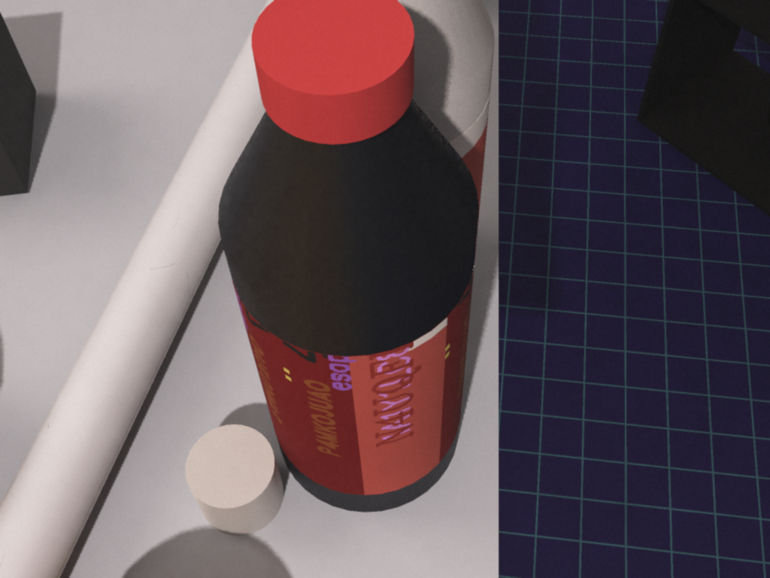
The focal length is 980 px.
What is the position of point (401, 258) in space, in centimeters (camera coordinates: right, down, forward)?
(0.4, -0.6, 20.4)

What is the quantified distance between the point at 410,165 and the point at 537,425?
3.861 ft

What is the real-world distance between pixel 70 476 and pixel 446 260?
147 millimetres

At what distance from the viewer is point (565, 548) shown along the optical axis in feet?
4.087

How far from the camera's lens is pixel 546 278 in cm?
146.5

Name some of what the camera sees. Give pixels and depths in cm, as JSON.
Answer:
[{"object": "cylinder", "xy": [234, 479], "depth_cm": 28.9}]

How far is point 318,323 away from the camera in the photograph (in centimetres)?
21.1

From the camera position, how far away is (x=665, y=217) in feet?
4.988

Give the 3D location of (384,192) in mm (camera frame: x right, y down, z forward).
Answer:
(0, -19, 195)

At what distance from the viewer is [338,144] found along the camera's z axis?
0.187 metres

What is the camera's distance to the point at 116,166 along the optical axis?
386 mm

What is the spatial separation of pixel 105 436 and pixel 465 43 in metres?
0.161

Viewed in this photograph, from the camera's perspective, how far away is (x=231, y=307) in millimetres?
349

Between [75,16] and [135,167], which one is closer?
[135,167]

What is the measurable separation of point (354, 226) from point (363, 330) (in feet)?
0.087

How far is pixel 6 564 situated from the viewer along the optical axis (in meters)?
0.275

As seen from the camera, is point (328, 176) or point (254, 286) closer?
point (328, 176)

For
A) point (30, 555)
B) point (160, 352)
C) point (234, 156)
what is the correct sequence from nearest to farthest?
point (30, 555) < point (160, 352) < point (234, 156)
